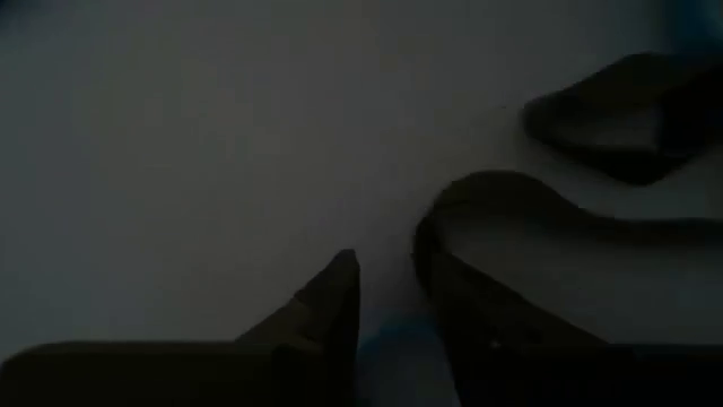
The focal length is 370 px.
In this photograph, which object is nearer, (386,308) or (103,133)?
(386,308)

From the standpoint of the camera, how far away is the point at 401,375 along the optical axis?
0.117 m

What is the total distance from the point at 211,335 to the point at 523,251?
4.27 inches

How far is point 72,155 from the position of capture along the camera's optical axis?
0.143m

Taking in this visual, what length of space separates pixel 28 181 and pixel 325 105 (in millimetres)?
123

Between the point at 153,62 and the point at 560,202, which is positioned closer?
the point at 560,202

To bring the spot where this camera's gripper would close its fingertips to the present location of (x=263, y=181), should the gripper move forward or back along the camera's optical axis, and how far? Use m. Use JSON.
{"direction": "forward", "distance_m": 0.021}

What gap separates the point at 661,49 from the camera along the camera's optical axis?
0.386 feet

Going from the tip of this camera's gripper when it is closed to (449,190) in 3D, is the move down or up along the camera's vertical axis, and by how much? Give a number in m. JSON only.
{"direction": "up", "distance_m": 0.024}

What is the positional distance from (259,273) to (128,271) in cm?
5.1

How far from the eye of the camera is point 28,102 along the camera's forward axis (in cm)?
14.9

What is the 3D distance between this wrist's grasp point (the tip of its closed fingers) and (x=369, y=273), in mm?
15

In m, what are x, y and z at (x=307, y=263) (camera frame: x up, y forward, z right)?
(-0.020, 0.125, -0.019)

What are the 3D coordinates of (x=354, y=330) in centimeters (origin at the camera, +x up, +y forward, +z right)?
(-3.2, 9.4, -0.3)

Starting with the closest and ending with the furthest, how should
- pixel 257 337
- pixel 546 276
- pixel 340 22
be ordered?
pixel 257 337
pixel 546 276
pixel 340 22

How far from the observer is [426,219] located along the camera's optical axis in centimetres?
12.2

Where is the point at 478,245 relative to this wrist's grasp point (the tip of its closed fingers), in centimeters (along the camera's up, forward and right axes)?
(0.6, 0.9, 2.7)

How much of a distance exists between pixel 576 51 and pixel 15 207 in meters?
0.217

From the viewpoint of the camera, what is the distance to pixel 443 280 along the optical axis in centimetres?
9.2

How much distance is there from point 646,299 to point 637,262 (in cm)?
1.1

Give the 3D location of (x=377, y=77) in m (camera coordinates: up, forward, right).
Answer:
(0.046, 0.130, 0.005)

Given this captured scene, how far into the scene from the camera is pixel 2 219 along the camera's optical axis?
143mm

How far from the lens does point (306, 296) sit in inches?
2.96

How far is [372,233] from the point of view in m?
0.123

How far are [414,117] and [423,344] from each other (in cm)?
7.6

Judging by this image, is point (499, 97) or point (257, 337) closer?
point (257, 337)

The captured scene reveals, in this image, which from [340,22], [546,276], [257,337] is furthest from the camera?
[340,22]
